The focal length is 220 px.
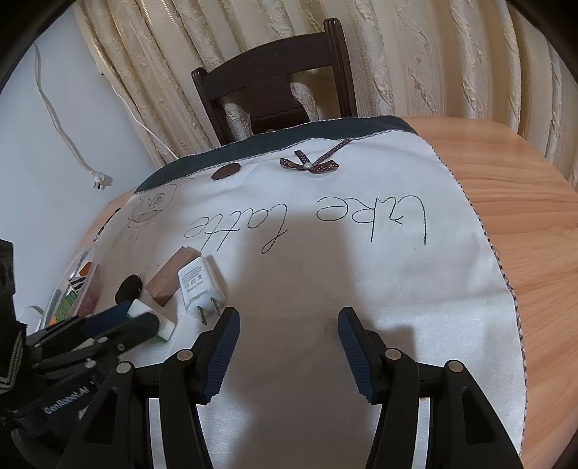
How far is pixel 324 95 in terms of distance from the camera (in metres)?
0.466

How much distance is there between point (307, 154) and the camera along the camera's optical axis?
0.897 feet

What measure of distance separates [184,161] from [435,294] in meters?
0.506

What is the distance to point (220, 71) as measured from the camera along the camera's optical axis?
39.7cm

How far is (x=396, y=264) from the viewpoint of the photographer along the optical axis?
138mm

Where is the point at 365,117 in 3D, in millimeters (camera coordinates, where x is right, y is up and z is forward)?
(175, 323, 433)

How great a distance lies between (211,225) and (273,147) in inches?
6.84

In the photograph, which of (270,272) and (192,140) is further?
(192,140)

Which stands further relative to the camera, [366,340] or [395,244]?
[395,244]

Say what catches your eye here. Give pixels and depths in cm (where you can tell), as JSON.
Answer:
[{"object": "block", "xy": [165, 329], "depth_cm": 15.0}, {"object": "wooden table", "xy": [523, 224]}, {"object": "charger", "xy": [200, 285], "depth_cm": 15.2}]

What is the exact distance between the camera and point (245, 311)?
0.151m

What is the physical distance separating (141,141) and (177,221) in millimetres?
767

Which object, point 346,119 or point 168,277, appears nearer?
point 168,277

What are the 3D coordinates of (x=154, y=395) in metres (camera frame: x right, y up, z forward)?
(-0.053, -0.056, 0.062)

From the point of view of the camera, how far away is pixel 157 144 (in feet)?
2.114

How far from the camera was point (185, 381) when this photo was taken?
0.207ft

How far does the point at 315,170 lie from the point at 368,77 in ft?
1.112

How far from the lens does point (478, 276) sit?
0.110 meters
